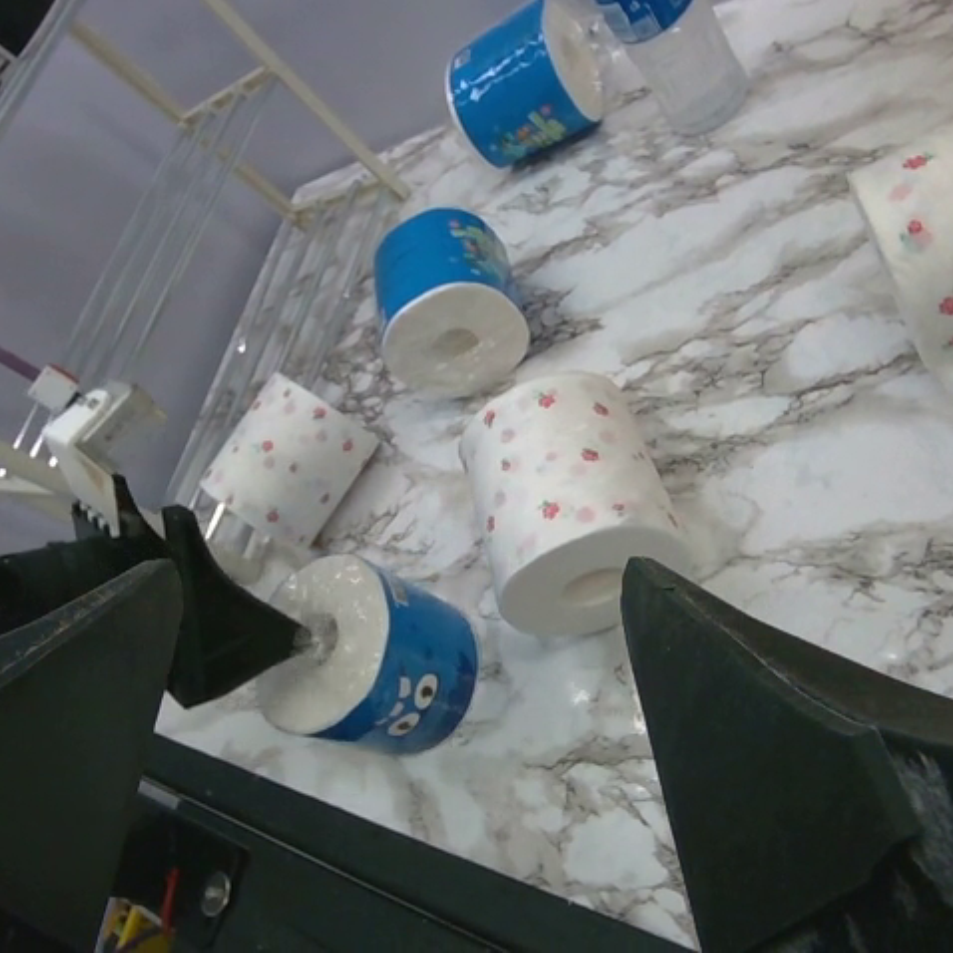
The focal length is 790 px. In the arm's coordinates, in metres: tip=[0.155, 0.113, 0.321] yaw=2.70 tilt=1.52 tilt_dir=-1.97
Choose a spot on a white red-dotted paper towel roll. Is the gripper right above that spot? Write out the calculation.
White red-dotted paper towel roll: at (567, 485)
Spot straight below the gripper: (855, 840)
Offset right in the picture ≈ -0.064 m
Offset up in the picture ≈ 0.166 m
Picture right, in the arm's axes = (cos(yaw), sin(yaw)) = (cos(2.70), sin(2.70)) = (-0.904, 0.427)
Picture up, in the arm's axes = (-sin(yaw), cos(yaw)) = (-0.427, -0.904)
Move = offset right × picture right + offset up × picture up = -0.064 × (-0.904, 0.427) + 0.166 × (-0.427, -0.904) = (-0.013, -0.177) m
Goal = tip + move = (0.155, 0.113) + (-0.013, -0.177) = (0.142, -0.064) m
Distance to move = √((-0.013)² + (-0.177)²) = 0.177 m
Lined up (within 0.02 m)? 0.177 ≥ 0.02, so no
